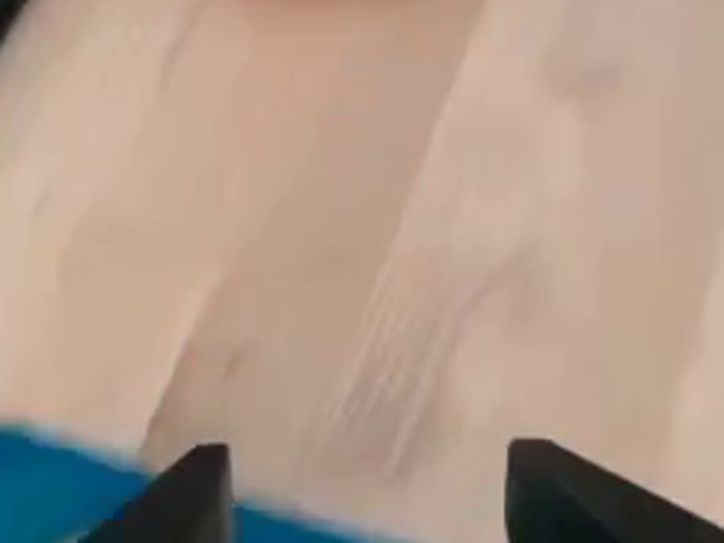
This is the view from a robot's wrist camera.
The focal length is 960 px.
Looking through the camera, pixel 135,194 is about 31.0 cm away.
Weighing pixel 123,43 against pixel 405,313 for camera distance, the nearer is pixel 405,313.
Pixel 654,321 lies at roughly 28.8 cm from the camera.
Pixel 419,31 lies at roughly 33.4 cm from the camera.
